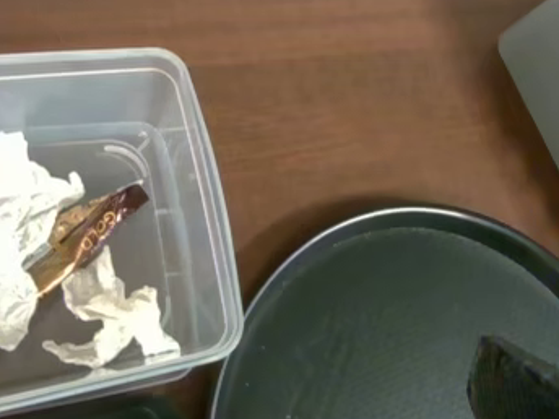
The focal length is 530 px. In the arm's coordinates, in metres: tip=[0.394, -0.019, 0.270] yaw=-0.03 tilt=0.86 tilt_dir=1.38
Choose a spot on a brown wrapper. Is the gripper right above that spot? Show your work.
Brown wrapper: at (80, 233)
Spot straight below the gripper: (136, 388)
Error right in the image ≈ -0.044 m
Error up in the image ≈ 0.095 m
Image right, in the arm's axes = (cos(yaw), sin(yaw)) = (cos(-0.03), sin(-0.03)) = (1.000, -0.030)
Image up, in the arm's axes = (-sin(yaw), cos(yaw)) = (0.030, 1.000)
Move = error right × image right + error up × image up = -0.044 × (1.000, -0.030) + 0.095 × (0.030, 1.000) = (-0.041, 0.096) m
Target = tip + move = (0.394, -0.019) + (-0.041, 0.096) = (0.353, 0.077) m
Length of the move = √((-0.041)² + 0.096²) = 0.104 m
Lined up (within 0.02 m)? 0.104 ≥ 0.02, so no
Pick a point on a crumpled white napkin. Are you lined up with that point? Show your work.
Crumpled white napkin: at (15, 254)
Spot straight below the gripper: (136, 388)
Error right in the image ≈ -0.080 m
Error up in the image ≈ 0.076 m
Image right, in the arm's axes = (cos(yaw), sin(yaw)) = (cos(-0.03), sin(-0.03)) = (1.000, -0.030)
Image up, in the arm's axes = (-sin(yaw), cos(yaw)) = (0.030, 1.000)
Move = error right × image right + error up × image up = -0.080 × (1.000, -0.030) + 0.076 × (0.030, 1.000) = (-0.078, 0.078) m
Target = tip + move = (0.394, -0.019) + (-0.078, 0.078) = (0.316, 0.059) m
Length of the move = √((-0.078)² + 0.078²) = 0.110 m
Lined up (within 0.02 m)? 0.110 ≥ 0.02, so no
